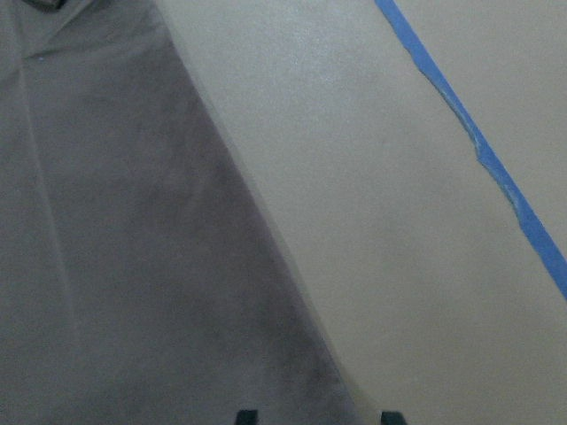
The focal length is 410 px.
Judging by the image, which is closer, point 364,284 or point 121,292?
point 364,284

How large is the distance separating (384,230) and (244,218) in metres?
0.079

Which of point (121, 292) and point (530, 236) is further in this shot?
point (121, 292)

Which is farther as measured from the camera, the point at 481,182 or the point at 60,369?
the point at 60,369

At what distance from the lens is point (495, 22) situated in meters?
0.237

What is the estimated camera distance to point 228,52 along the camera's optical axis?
0.879 ft

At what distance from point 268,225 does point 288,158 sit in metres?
0.042

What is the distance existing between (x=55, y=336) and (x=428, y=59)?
27.5cm

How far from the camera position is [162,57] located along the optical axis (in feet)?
0.909

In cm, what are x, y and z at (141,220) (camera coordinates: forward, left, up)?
(25.1, 8.8, -0.5)

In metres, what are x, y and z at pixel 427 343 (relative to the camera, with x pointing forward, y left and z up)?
(0.205, -0.071, -0.066)

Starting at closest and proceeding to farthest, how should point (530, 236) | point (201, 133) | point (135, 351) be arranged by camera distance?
point (530, 236)
point (135, 351)
point (201, 133)

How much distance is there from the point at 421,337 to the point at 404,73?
148 millimetres

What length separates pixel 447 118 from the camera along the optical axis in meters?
0.229

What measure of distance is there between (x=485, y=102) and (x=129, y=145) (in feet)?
0.708

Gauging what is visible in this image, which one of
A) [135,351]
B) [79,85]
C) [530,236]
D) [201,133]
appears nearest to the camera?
[530,236]

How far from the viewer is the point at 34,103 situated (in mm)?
289

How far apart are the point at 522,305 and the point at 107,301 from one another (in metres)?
0.225

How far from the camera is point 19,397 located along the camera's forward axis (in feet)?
0.783

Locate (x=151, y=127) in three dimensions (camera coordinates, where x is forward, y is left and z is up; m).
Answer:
(0.266, 0.086, 0.055)

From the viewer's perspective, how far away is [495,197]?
21.5 cm

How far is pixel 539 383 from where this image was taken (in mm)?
191

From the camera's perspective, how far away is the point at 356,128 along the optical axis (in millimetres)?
238
